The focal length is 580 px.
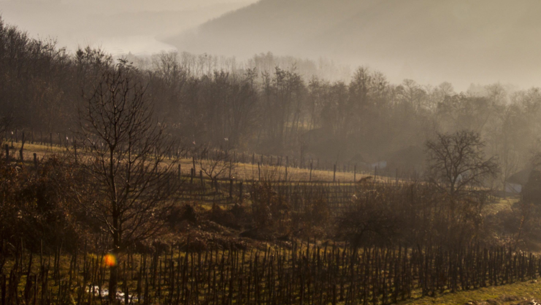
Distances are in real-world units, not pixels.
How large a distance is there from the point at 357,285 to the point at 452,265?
6611 millimetres

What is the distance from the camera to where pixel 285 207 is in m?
38.0

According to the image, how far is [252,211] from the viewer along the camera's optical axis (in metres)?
36.4

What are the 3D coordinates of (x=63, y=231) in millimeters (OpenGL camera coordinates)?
(-8123, -3099, -25077)

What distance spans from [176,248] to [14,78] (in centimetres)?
5466

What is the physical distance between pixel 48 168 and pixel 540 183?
50192 millimetres

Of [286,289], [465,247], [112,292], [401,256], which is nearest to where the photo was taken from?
[112,292]

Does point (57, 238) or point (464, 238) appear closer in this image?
point (57, 238)

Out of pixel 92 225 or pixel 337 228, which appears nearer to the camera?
pixel 92 225

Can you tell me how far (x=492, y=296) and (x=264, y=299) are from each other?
1155 centimetres

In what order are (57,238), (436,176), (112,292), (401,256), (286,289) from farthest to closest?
(436,176), (401,256), (57,238), (286,289), (112,292)

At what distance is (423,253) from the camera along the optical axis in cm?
3136

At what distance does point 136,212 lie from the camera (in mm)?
18871

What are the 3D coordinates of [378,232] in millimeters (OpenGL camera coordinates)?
(6709, -4915, -35445)

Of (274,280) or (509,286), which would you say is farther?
(509,286)

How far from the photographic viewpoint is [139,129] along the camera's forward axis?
19.8m

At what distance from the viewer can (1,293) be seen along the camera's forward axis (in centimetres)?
1453

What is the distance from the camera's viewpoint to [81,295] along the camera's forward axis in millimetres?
15547

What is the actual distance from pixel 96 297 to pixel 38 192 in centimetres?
1036

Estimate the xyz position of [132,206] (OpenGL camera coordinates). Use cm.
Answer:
(-396, -155, -1810)

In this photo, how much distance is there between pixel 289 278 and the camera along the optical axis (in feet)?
67.8

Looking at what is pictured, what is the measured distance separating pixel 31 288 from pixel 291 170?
4456 centimetres

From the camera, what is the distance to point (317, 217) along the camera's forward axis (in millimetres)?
37761
